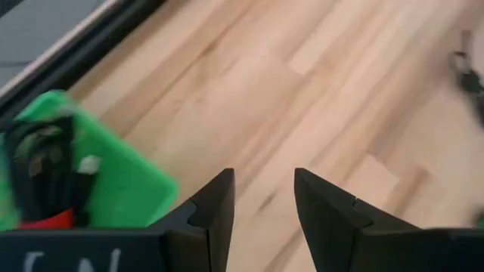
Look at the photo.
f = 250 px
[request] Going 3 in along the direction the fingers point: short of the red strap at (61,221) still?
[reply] no
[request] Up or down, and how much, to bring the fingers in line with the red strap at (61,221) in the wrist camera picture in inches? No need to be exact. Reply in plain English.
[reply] The red strap at (61,221) is 2 in down.
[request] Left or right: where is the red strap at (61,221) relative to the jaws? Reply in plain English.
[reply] It's left for the red strap at (61,221).
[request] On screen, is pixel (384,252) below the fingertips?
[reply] Yes.
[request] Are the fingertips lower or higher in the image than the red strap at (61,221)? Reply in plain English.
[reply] The fingertips are higher in the image.
